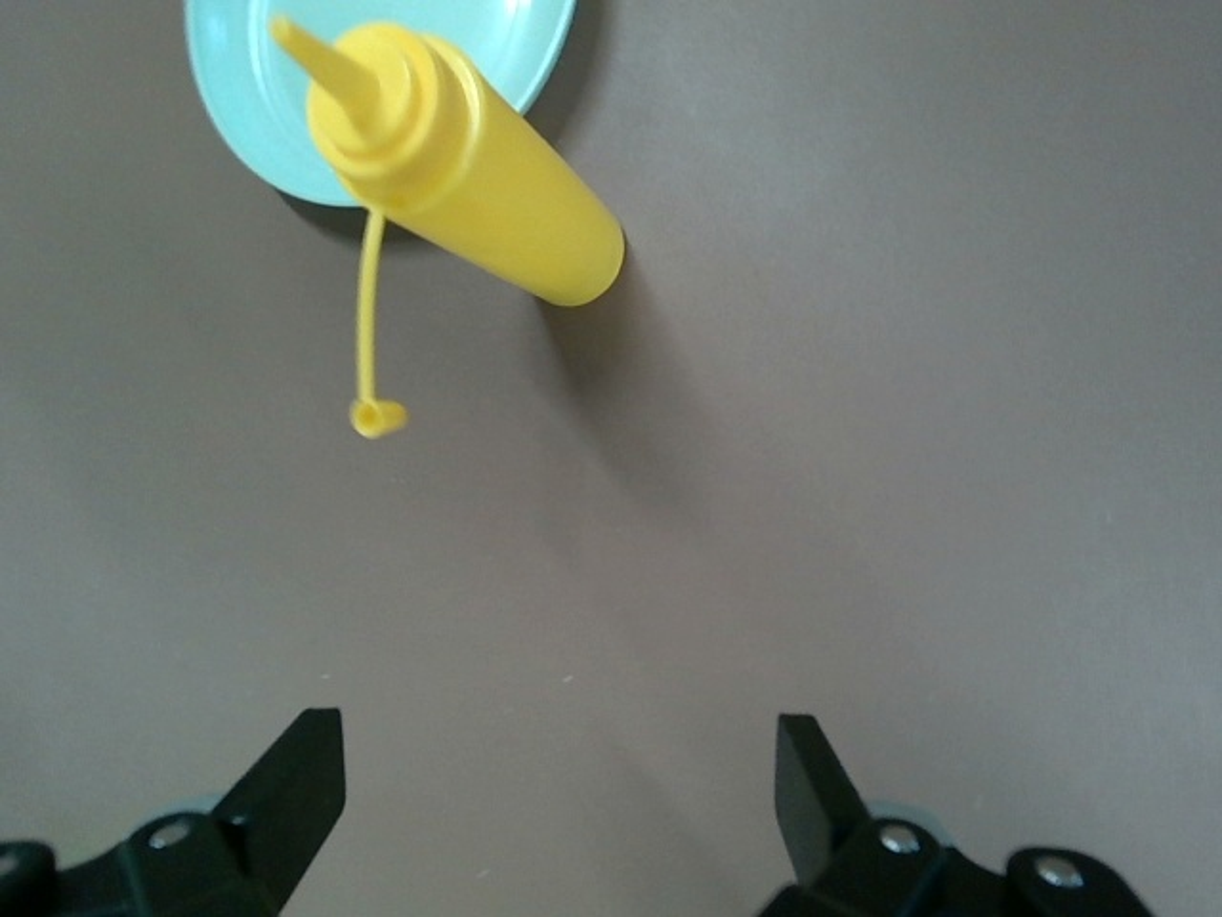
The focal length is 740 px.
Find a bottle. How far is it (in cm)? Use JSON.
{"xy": [409, 123], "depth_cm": 17.6}
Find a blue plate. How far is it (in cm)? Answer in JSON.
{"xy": [252, 86], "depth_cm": 35.4}
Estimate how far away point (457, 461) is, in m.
0.341
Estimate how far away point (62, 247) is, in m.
0.409
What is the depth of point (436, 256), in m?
0.342
